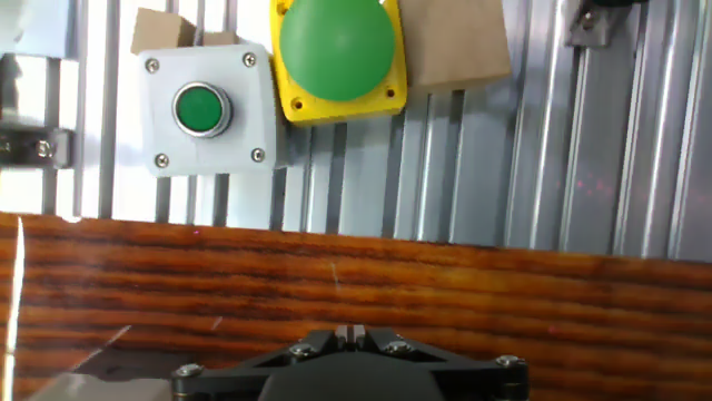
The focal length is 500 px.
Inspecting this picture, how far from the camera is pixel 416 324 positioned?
35.7cm

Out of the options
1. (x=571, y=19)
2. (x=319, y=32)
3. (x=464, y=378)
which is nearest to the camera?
(x=464, y=378)

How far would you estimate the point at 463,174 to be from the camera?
35.2 cm

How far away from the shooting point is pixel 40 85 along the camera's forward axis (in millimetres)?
352

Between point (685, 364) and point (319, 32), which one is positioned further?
point (685, 364)

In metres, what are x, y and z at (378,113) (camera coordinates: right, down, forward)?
(0.012, -0.050, 0.302)

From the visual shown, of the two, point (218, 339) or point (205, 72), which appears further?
point (218, 339)

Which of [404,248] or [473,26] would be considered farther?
[404,248]

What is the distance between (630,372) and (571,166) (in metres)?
0.152

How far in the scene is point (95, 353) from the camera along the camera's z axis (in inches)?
14.23

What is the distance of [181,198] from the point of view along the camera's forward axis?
1.168 feet

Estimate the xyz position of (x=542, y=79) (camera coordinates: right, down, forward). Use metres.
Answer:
(0.126, -0.080, 0.346)

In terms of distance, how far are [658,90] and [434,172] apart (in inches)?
6.36

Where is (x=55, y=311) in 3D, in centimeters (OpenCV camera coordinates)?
(-21.7, 8.2, 36.0)

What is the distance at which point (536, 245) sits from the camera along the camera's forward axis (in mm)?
353

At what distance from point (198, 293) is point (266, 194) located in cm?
8.6

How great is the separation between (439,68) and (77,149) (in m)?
0.257

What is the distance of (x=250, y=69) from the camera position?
279 millimetres

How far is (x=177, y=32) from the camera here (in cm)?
31.8

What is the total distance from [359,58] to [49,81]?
0.239 meters

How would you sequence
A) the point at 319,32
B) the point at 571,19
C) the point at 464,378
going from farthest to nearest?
the point at 571,19, the point at 319,32, the point at 464,378

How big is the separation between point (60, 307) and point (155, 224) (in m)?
0.091

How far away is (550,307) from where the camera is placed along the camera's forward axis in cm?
35.5
